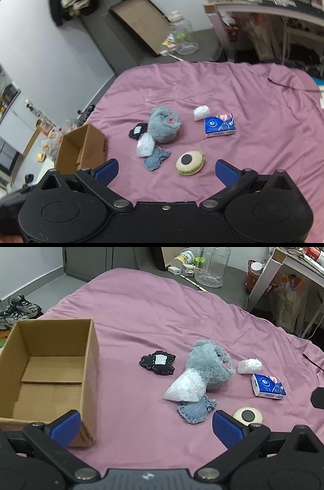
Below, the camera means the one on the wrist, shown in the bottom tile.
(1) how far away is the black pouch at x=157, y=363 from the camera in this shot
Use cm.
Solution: Approx. 40.5 centimetres.
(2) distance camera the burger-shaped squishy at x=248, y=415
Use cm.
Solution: Approx. 31.3 centimetres.
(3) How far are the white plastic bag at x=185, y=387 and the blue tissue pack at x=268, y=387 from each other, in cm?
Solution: Approx. 18.3 centimetres.
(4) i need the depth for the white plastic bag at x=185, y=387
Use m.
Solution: Approx. 0.337 metres.
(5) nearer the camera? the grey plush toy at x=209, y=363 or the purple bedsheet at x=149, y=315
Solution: The grey plush toy.
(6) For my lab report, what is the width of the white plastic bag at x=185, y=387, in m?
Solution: Approx. 0.059 metres.
